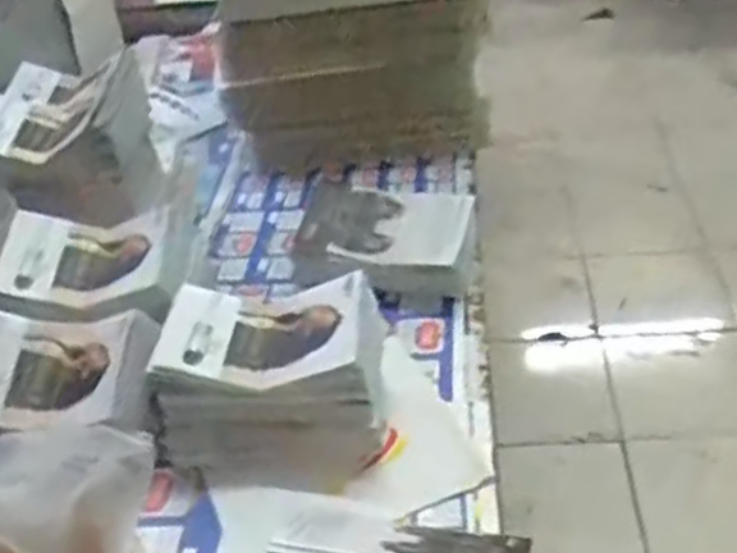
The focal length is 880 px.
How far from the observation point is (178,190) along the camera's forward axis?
3.443 ft

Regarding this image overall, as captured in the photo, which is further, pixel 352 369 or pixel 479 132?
pixel 479 132

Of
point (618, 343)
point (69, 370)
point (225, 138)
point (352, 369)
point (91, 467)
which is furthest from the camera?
point (618, 343)

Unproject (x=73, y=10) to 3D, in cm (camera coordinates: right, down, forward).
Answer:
(-52.1, -46.9, 157.9)

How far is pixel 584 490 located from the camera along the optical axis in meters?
1.621

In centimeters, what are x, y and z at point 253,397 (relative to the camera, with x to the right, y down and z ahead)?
(-9.3, 9.8, 71.8)

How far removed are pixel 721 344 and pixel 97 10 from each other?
4.520 feet

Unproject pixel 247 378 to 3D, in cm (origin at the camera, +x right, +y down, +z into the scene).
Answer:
(-9.8, 8.3, 71.6)

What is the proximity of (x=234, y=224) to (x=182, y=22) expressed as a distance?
715mm

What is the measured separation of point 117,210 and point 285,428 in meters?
0.353

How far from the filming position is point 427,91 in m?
1.150

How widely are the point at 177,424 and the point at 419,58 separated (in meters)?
0.562

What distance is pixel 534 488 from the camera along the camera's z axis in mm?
1637

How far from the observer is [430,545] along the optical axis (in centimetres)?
63.5

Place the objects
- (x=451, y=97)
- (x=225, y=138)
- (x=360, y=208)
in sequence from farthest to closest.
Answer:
(x=225, y=138)
(x=451, y=97)
(x=360, y=208)

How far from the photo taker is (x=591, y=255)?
7.023 feet

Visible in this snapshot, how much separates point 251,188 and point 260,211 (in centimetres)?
5.3

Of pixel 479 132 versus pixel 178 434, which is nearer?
pixel 178 434

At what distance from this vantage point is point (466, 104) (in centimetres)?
112.4

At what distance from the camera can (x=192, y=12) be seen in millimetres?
1648

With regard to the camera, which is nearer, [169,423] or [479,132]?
[169,423]

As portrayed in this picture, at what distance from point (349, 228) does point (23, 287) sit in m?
0.331

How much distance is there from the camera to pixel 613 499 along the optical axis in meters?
1.646
